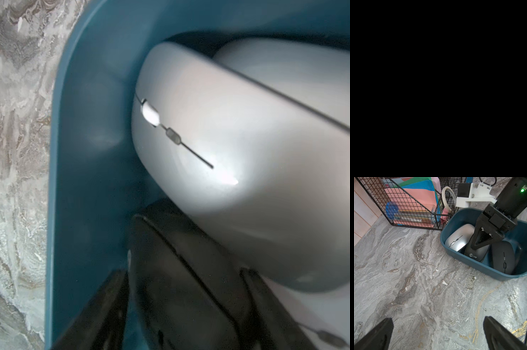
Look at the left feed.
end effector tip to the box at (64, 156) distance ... 7 cm.
